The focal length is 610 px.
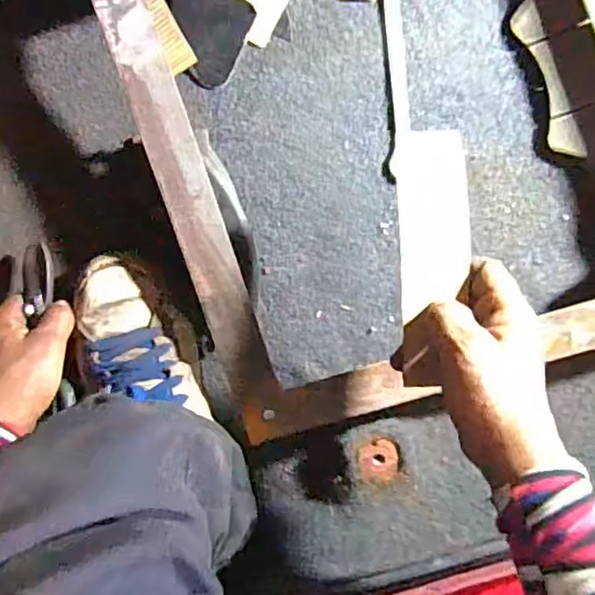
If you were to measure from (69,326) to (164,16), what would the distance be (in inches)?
10.60

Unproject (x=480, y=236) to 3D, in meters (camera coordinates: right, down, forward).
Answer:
(0.161, -0.054, 0.547)

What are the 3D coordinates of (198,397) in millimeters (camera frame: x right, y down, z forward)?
(-84, 84, 514)

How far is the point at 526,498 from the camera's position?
332 mm

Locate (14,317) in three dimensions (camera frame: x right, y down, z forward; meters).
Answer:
(-0.233, 0.017, 0.491)

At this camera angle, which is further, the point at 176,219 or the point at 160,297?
the point at 160,297

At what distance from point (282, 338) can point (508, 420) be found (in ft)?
0.823

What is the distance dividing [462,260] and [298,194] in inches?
6.87

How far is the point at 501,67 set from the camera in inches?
20.27

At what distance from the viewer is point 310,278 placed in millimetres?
548

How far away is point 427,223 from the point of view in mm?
399

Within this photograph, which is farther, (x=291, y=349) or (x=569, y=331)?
(x=291, y=349)

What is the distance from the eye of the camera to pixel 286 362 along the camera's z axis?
56.3 cm

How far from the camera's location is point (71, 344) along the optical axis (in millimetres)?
525

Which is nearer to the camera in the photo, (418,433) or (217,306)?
(217,306)

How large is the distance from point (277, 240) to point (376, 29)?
0.195 m

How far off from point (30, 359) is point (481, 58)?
443 millimetres

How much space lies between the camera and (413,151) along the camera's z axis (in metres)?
0.399

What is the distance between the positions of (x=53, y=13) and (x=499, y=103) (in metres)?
0.386

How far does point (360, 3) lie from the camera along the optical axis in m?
0.495

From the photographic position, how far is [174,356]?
20.12 inches
